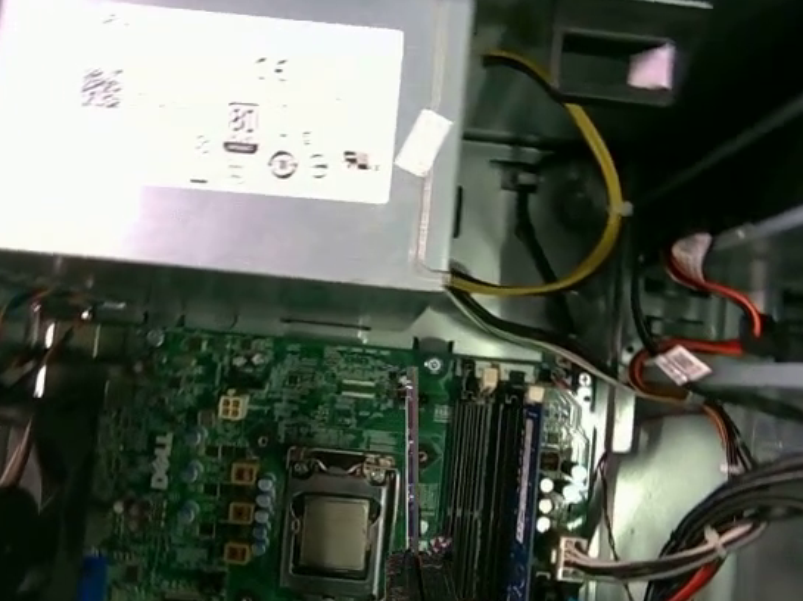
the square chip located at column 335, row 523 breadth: 0.031 m
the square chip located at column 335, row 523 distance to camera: 0.269 m
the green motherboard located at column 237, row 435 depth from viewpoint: 0.276 m
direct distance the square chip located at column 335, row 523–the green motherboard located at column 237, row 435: 0.062 m
